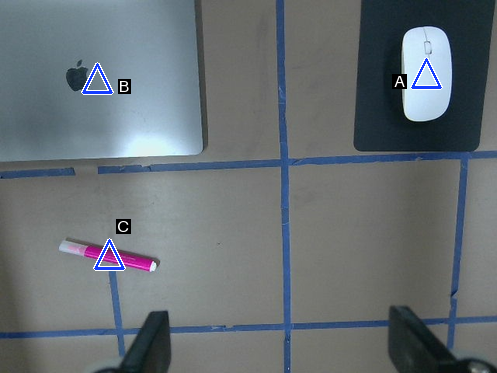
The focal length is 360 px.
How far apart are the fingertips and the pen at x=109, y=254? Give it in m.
0.400
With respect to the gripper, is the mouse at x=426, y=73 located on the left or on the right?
right
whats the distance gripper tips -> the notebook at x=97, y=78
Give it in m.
0.408
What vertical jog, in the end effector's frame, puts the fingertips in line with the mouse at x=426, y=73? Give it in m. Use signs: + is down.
-0.169
